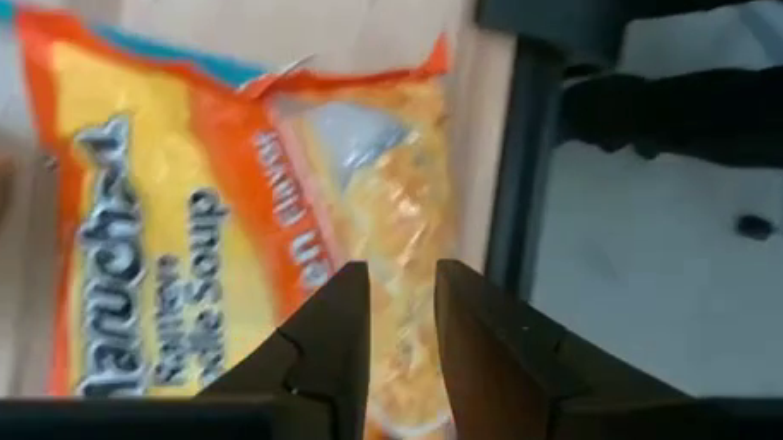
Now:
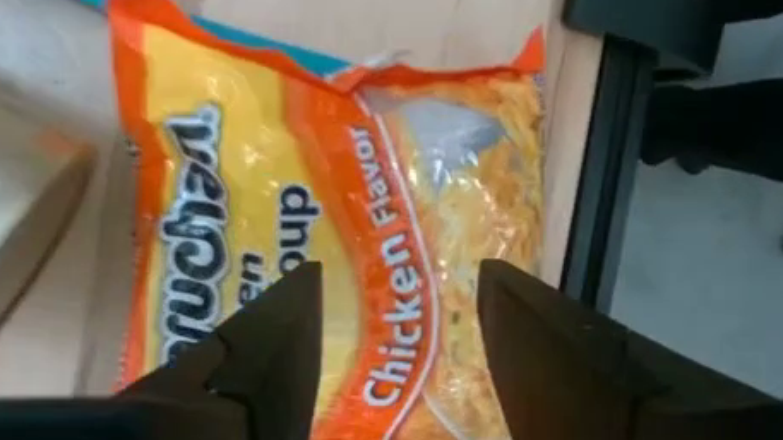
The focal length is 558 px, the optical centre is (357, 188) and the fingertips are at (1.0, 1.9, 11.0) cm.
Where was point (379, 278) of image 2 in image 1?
[290, 274]
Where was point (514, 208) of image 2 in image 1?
[423, 202]
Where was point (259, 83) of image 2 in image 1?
[167, 94]
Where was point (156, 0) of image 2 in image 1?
[63, 19]
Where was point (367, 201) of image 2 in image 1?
[275, 202]
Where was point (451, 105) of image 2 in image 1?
[357, 108]
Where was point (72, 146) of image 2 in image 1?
out of view
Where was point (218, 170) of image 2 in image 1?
[130, 178]
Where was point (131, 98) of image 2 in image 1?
[45, 113]
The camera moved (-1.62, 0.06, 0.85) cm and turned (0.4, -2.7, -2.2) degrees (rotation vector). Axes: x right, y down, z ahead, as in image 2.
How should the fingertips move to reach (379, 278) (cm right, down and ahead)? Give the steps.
Match in image 1: (290, 274)
Lens distortion: small
Corrected for the turn = (290, 274) rotated by (-0.4, 2.7, 2.2) degrees = (313, 275)
Disparity in x = 313 - 379 = -66 px
Pixels from centre = 313 - 357 = -44 px
Depth = (focal length · move right - pixels from centre · move ahead) / disparity = (558 · (-1.62) - (-44) · 0.85) / (-66) = (-903.96 - (-37.4)) / (-66) = -866.56 / (-66) = 13.1 cm
Right of the camera = (x - centre x) · depth / focal length = (379 - 357) · 13.1 / 558 = 0.5 cm
Down from the camera = (y - centre y) · depth / focal length = (278 - 188) · 13.1 / 558 = 2.1 cm
Offset = (right, down, depth) - fingertips = (0.5, 2.1, 13.1) - (1.0, 1.9, 11.0) = (-0.5, 0.2, 2.1) cm
Between the fingers? no
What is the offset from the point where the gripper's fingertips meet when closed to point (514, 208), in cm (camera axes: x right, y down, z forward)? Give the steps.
Match in image 1: (423, 202)
Lens distortion: small
Corrected for the turn = (423, 202) rotated by (-0.4, 2.7, 2.2) degrees = (449, 209)
Disparity in x = 449 - 514 = -65 px
Pixels from centre = 449 - 357 = 92 px
Depth = (focal length · move right - pixels from centre · move ahead) / disparity = (558 · (-1.62) - 92 · 0.85) / (-65) = (-903.96 - 78.2) / (-65) = -982.16 / (-65) = 15.1 cm
Right of the camera = (x - centre x) · depth / focal length = (514 - 357) · 15.1 / 558 = 4.2 cm
Down from the camera = (y - centre y) · depth / focal length = (208 - 188) · 15.1 / 558 = 0.5 cm
Offset = (right, down, depth) - fingertips = (4.2, 0.5, 15.1) - (1.0, 1.9, 11.0) = (3.2, -1.4, 4.1) cm
Between the fingers? no
